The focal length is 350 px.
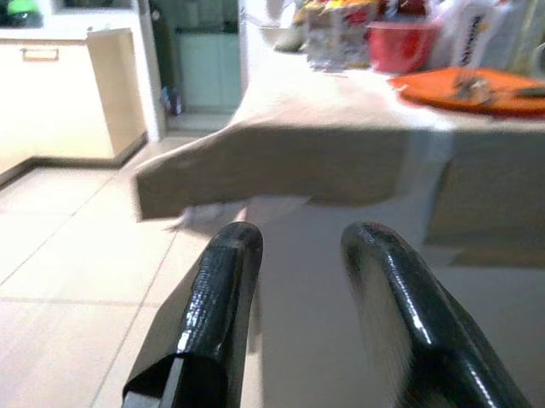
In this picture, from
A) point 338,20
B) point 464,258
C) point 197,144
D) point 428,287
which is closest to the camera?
point 428,287

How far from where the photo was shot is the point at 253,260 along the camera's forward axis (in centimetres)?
8.6

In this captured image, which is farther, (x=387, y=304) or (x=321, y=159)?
(x=321, y=159)

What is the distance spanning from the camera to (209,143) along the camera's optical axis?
0.377 m

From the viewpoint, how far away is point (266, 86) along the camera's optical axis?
1.788 feet

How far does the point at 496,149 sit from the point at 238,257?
0.405 metres

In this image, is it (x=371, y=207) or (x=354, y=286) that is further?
(x=371, y=207)

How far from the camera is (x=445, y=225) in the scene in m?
0.442

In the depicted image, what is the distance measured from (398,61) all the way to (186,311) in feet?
2.322

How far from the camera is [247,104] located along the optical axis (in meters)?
0.439

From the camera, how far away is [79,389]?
35.90 inches

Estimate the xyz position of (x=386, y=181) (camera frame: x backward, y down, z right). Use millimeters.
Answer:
(-401, -26, 128)

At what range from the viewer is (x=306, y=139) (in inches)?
14.79

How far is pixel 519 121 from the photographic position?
1.247 feet

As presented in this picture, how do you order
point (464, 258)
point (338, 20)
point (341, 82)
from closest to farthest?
point (464, 258), point (341, 82), point (338, 20)

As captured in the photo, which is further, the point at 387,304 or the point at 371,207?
the point at 371,207

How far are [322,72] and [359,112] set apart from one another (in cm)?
29.9

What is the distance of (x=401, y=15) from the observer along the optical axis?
0.722 m

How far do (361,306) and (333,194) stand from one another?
32.9cm

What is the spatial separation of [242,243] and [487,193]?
1.386ft

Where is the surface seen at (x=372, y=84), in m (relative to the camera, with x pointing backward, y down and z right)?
(-0.586, -0.203, 0.164)

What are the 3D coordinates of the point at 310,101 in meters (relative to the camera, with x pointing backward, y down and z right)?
(-0.462, -0.137, 0.046)

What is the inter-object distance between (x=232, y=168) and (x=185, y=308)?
1.094ft
